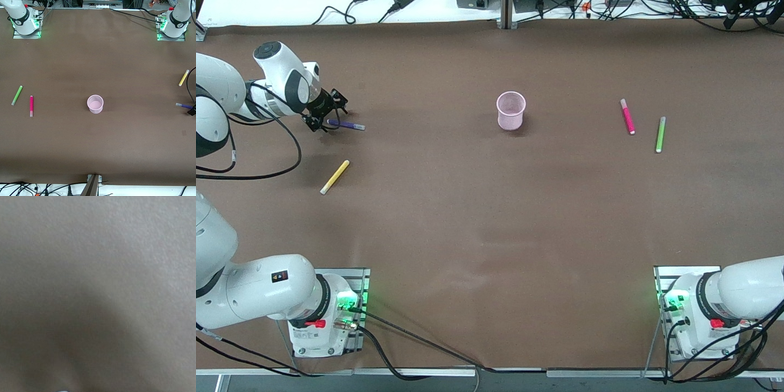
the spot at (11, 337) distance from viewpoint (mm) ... 143
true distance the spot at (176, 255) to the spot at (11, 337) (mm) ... 76
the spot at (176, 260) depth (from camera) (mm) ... 139
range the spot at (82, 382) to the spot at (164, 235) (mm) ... 70
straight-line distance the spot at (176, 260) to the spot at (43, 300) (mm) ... 56
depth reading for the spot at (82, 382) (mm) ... 144
